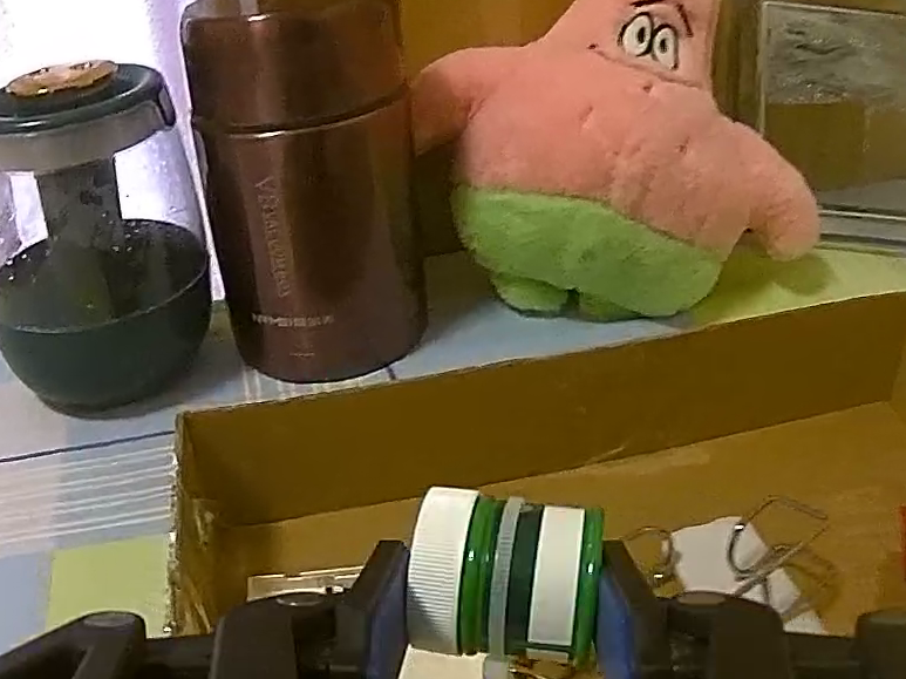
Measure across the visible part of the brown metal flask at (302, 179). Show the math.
Actual span ≈ 10.3 cm
Edges: (206, 191), (412, 167)
Span in the image = √((412 - 206)² + (191 - 167)²) = 207 px
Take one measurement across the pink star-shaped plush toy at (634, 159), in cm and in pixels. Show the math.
Actual span ≈ 17.6 cm
Edges: (565, 11), (700, 299)
Span in the image = √((700 - 565)² + (299 - 11)²) = 318 px
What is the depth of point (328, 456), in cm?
34.7
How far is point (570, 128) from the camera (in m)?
0.427
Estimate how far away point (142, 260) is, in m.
0.420
